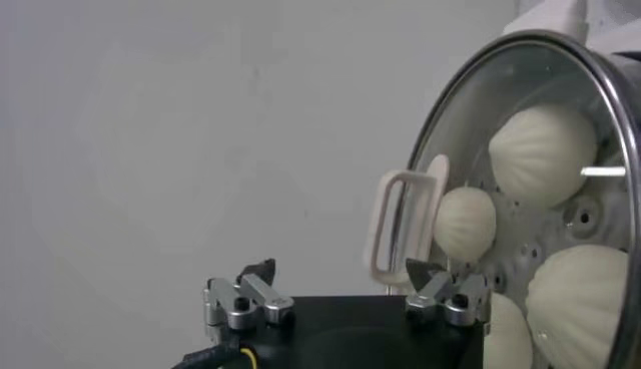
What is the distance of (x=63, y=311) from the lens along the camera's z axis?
0.575 m

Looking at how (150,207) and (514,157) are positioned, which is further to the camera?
(150,207)

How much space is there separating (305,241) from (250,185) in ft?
0.461

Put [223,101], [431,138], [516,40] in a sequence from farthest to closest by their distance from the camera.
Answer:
1. [223,101]
2. [431,138]
3. [516,40]

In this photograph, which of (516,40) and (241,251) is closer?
(516,40)

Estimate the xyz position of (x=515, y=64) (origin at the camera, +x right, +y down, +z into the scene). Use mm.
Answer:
(145, -93, 247)

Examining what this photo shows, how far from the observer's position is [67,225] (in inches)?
22.41

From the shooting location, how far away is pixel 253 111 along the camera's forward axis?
0.579 metres

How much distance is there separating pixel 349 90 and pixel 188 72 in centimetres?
28.2

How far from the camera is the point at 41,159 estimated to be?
56.3cm

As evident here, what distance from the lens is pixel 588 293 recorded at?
0.167 metres

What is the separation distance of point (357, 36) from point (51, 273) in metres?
0.681

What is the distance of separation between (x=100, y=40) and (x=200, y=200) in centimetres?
32.2

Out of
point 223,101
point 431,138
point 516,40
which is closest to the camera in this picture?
point 516,40

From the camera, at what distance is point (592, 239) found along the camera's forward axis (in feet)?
0.705

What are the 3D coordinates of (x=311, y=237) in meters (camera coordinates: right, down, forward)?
(-0.021, 0.089, 0.596)

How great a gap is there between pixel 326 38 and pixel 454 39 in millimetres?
237

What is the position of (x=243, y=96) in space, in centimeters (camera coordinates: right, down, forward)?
(-14.0, -15.9, 57.7)

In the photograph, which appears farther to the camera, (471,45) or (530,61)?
(471,45)

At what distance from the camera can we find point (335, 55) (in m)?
0.584

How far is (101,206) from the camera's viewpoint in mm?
571

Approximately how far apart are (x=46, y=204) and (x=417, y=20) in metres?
0.731

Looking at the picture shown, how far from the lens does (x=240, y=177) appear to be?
1.912ft
